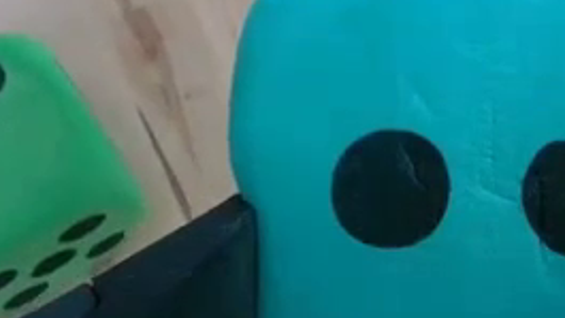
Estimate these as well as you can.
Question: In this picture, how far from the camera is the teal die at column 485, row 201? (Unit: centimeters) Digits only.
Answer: 9.7

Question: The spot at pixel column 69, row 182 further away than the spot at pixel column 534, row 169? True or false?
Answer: true

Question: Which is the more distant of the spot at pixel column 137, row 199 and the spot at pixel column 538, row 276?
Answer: spot at pixel column 137, row 199

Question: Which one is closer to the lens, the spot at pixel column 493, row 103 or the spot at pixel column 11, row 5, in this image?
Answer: spot at pixel column 493, row 103

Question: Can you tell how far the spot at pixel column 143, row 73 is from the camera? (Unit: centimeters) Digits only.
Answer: 34.9

